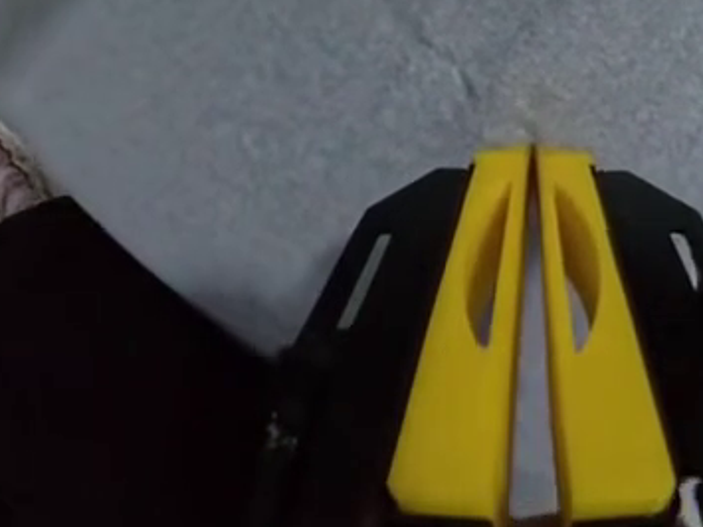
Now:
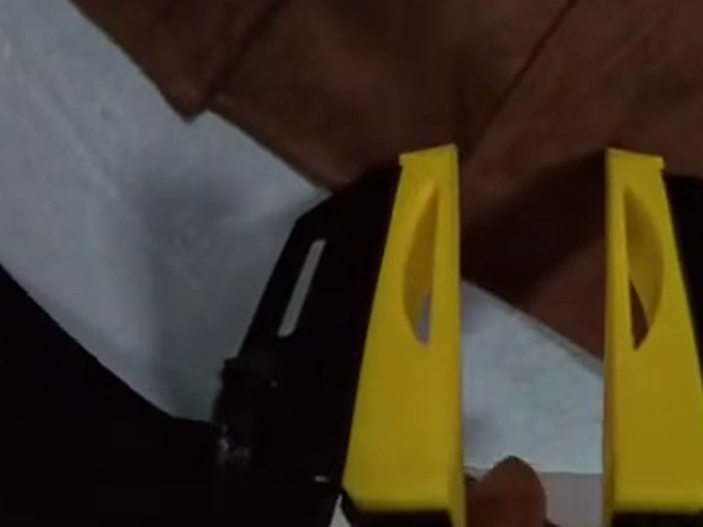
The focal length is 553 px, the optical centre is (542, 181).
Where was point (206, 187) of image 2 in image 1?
out of view
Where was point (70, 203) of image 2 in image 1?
out of view
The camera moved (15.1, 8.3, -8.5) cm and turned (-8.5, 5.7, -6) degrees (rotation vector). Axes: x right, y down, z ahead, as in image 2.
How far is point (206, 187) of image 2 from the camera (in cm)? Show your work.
Match in image 1: out of view, so can't triangulate
Depth by eye ≈ 18.8 cm
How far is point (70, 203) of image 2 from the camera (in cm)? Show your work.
Match in image 1: out of view, so can't triangulate
Depth by eye ≈ 19.6 cm
